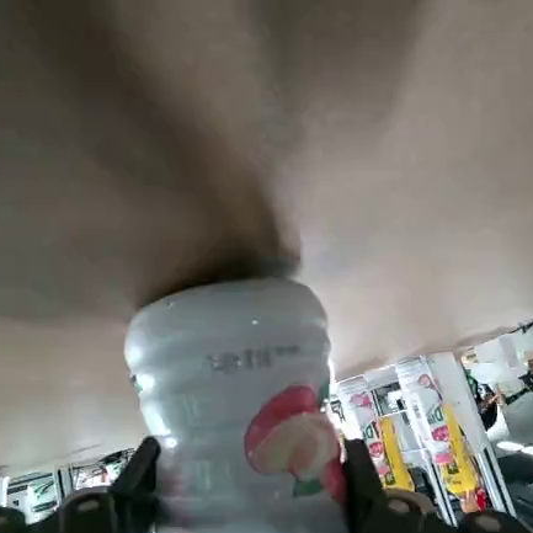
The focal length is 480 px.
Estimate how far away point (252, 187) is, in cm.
9.3
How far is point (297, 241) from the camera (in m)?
0.129
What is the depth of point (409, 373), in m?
0.903
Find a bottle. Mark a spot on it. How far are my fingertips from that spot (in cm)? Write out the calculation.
Where the fingertips would meet: at (257, 457), depth ~ 15.6 cm
Bottle: at (227, 357), depth ~ 11.1 cm
Forward = object depth - fingertip depth = 11.1 - 15.6 = -4.5 cm
Right of the fingertips ~ -0.5 cm
Down from the fingertips ~ -3.8 cm
Distance = sqrt(forward**2 + right**2 + down**2) = sqrt((-4.5)**2 + (-0.5)**2 + (-3.8)**2) = 5.9 cm
